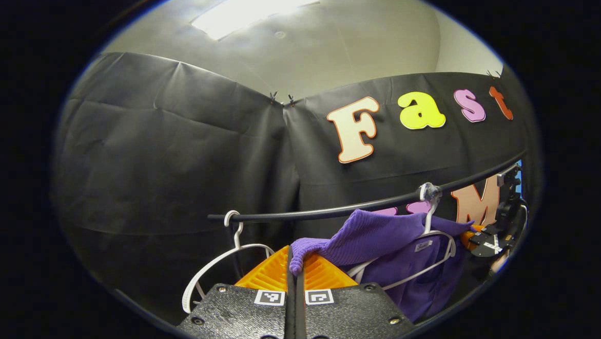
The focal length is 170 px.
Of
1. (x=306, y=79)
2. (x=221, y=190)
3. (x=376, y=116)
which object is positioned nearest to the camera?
(x=221, y=190)

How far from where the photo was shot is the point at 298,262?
0.099 m

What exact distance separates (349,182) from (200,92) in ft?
2.310

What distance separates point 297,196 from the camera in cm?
73.3

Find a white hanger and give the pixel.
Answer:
[428,223]

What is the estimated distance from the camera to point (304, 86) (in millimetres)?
1518

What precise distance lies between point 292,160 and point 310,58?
4.386 feet

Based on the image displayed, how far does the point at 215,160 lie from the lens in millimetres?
449

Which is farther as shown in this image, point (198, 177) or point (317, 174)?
point (317, 174)

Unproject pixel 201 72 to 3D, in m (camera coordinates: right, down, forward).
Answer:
(-0.380, -0.427, 0.443)

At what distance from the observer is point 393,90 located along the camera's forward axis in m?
0.618

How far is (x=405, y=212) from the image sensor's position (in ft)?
1.757

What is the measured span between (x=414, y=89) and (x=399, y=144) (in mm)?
352

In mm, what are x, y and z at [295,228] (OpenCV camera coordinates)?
(-20, 303, 705)

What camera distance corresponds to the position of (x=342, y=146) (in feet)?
2.327

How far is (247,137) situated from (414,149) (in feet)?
2.180

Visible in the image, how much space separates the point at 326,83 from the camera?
1471mm

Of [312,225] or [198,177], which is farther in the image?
[312,225]

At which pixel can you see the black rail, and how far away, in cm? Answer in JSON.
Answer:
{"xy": [336, 213], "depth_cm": 22.9}
